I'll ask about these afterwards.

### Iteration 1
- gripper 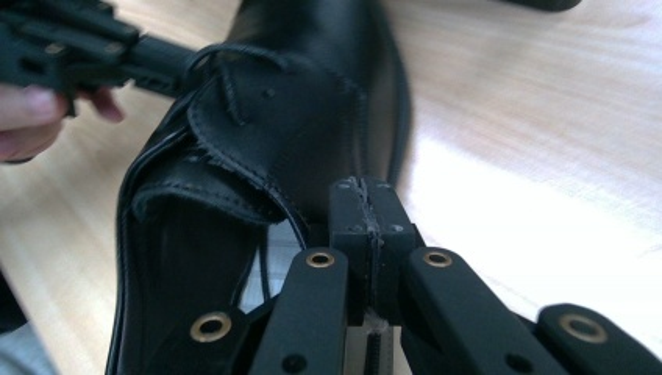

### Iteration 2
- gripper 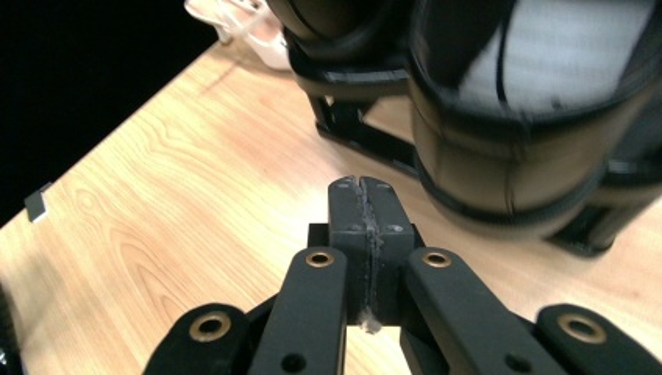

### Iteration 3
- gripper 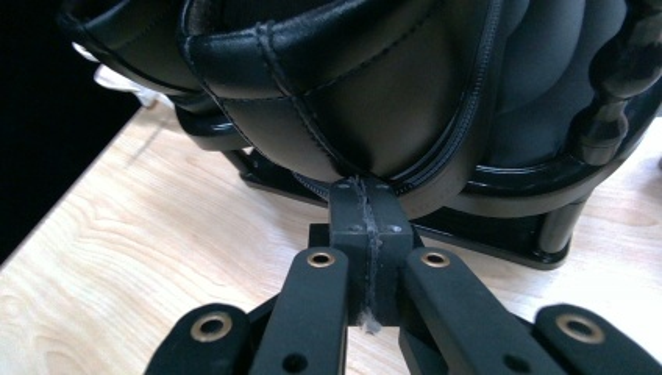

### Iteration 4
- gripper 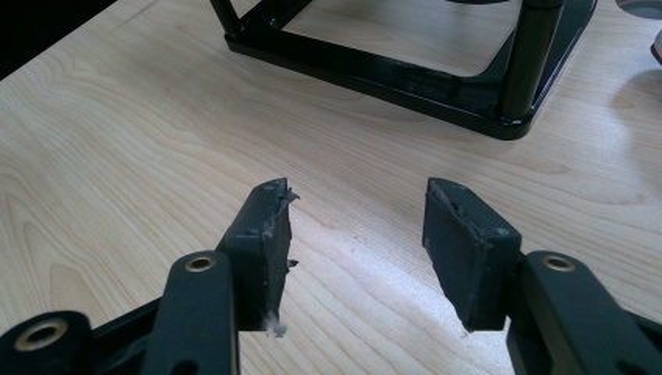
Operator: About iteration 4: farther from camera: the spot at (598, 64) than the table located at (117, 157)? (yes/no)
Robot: no
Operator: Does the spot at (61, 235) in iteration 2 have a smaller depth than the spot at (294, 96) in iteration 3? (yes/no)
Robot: no
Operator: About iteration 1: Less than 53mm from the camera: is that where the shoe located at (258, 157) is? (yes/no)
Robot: no
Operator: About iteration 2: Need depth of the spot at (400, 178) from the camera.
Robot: 310mm
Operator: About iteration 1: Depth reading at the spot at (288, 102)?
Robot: 127mm
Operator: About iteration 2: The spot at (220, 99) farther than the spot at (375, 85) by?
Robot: 207mm
